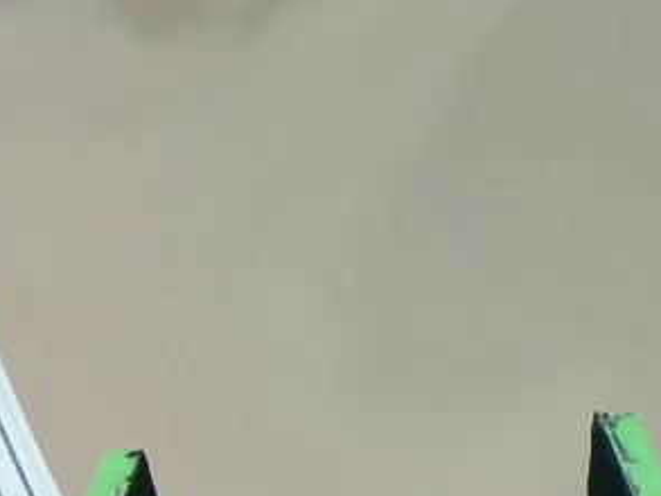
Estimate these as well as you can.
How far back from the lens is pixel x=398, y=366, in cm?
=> 45cm
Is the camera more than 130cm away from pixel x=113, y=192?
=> no
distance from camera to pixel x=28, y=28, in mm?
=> 567mm
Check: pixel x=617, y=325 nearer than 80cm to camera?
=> yes
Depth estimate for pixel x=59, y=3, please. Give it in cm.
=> 56cm
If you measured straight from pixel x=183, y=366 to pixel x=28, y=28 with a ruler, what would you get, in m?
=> 0.28m
